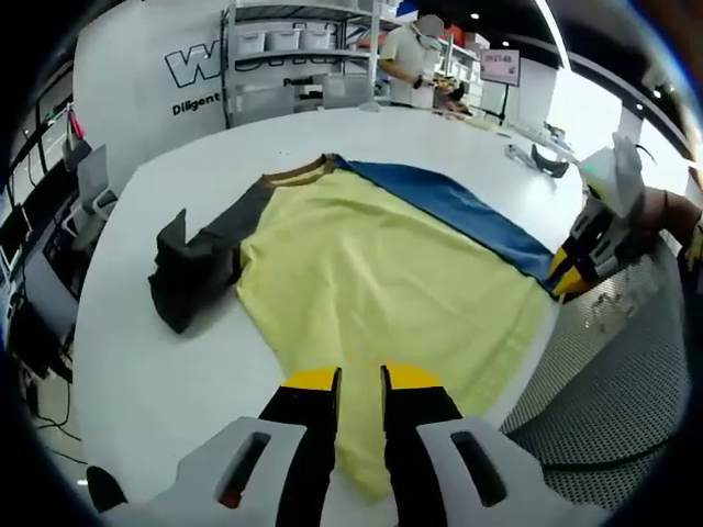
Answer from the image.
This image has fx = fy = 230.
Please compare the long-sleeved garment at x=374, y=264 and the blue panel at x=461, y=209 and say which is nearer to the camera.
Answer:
Looks like the long-sleeved garment.
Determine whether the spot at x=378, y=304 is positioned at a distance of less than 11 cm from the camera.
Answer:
Nope.
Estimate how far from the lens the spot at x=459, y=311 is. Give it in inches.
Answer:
I'd say 8 in.
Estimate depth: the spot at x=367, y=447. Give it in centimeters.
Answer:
Somewhere near 12 cm.
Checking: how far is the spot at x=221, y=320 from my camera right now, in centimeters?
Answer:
The camera is 18 cm from the spot at x=221, y=320.
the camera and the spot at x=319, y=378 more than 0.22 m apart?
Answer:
Nope.
